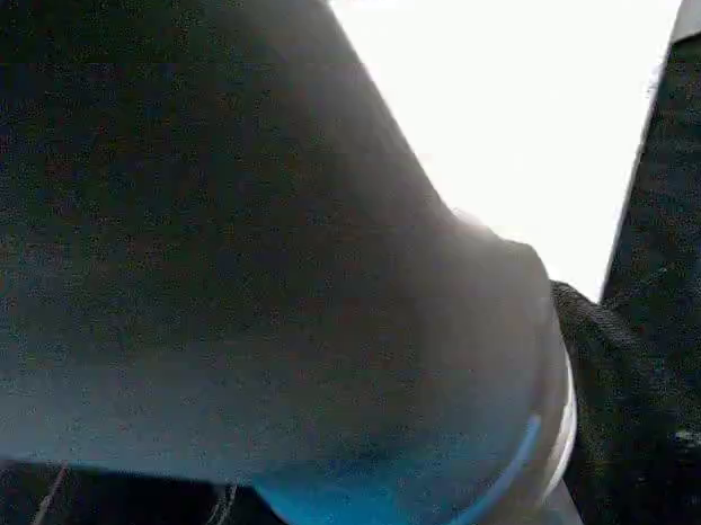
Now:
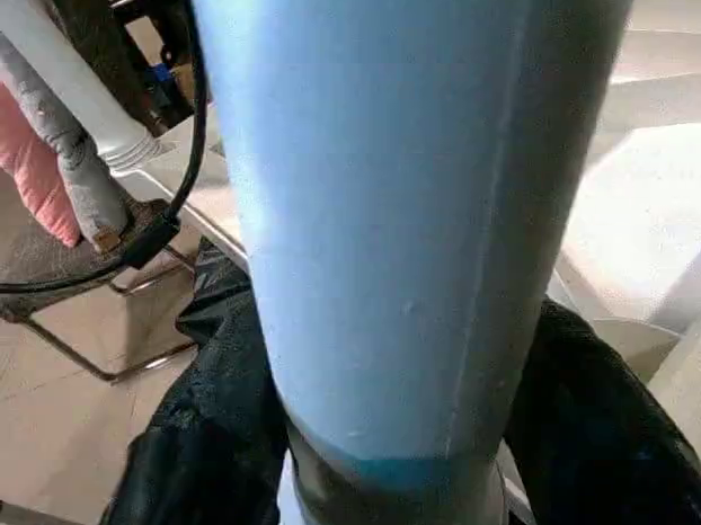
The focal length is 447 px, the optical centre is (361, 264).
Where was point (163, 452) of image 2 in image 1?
on the gripper
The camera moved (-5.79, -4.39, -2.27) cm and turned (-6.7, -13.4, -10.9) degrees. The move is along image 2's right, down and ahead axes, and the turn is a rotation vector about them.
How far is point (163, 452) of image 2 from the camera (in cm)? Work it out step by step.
Same point in image 1: it moves with the camera, so can't triangulate
Depth ≈ 6.0 cm
